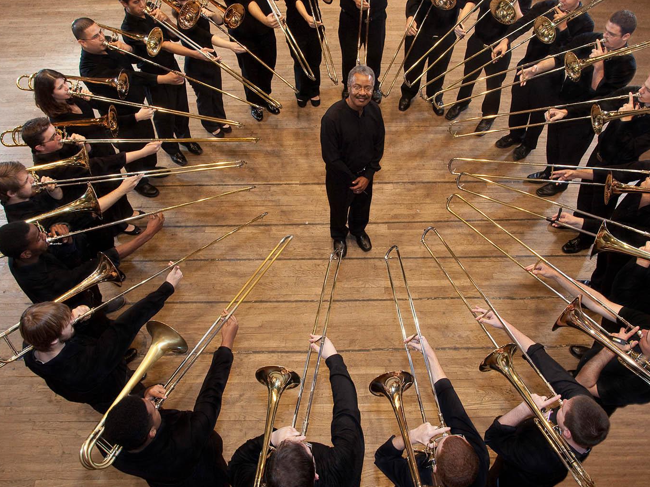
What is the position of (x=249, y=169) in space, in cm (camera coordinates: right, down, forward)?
(-75, -74, 520)

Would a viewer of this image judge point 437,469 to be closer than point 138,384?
Yes

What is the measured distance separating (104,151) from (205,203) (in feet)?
3.45

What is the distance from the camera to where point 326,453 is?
294 centimetres

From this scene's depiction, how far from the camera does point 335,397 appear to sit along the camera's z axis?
3129 millimetres

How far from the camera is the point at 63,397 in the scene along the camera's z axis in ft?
12.9

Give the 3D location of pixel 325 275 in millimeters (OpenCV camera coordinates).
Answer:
(2, 273, 4500)

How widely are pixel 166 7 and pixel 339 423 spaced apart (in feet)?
19.5

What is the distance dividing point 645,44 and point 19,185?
15.5 feet

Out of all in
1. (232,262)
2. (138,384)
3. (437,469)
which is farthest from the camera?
(232,262)

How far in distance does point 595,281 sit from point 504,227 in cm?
93

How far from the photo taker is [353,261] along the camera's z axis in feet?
15.1

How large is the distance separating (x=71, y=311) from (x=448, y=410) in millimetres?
2310

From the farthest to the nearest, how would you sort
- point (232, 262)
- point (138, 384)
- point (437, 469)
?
point (232, 262)
point (138, 384)
point (437, 469)

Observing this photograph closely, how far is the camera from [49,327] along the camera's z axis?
2904mm

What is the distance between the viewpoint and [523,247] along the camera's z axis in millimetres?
4673

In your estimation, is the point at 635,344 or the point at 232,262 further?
the point at 232,262

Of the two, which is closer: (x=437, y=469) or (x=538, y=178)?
(x=437, y=469)

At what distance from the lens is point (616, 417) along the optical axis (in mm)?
3917

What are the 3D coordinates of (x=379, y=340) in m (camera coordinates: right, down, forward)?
(0.43, 0.76, 4.17)

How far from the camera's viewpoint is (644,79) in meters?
5.72

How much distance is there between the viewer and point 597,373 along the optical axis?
3.39 metres

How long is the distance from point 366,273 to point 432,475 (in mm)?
1885
